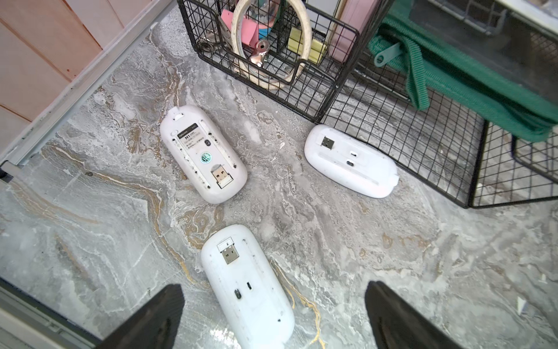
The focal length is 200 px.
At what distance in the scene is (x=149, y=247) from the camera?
0.20 m

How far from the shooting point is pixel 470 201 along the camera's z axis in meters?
0.24

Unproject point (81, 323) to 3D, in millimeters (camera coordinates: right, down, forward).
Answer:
(-174, 123, 176)

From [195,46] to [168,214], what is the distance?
0.19 m

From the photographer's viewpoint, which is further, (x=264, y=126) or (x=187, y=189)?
(x=264, y=126)

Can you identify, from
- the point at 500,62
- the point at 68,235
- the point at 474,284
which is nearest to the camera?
the point at 500,62

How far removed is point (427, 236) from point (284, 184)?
0.18 metres

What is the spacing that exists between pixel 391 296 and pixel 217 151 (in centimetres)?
17.8

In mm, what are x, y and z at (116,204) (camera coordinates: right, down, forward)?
(-164, 26, 203)

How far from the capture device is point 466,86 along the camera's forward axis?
15.5 cm

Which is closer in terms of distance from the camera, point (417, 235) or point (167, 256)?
point (167, 256)

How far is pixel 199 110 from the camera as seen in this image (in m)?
0.21

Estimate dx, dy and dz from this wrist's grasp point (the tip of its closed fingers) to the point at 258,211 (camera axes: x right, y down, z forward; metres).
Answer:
(-0.018, -0.016, 0.121)

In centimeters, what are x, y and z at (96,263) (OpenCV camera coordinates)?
(-17.2, 7.7, 18.8)

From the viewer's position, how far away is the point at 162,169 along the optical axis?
0.22m

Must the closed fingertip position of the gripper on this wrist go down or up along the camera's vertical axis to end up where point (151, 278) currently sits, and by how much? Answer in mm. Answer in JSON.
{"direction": "down", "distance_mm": 41}

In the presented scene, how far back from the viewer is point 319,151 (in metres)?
0.22

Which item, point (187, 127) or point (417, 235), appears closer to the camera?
point (187, 127)

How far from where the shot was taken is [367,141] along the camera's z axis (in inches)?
9.32

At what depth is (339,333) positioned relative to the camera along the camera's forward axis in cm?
19.5

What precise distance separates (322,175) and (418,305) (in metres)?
0.16

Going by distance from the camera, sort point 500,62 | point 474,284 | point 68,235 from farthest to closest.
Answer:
point 474,284, point 68,235, point 500,62

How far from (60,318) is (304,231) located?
238mm

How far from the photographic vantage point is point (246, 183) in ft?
0.73

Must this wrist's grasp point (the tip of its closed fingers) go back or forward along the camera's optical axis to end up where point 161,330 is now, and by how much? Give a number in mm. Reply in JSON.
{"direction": "back", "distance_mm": 20}

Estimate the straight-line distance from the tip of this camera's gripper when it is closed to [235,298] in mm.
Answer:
96

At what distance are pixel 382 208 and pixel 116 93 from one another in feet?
1.12
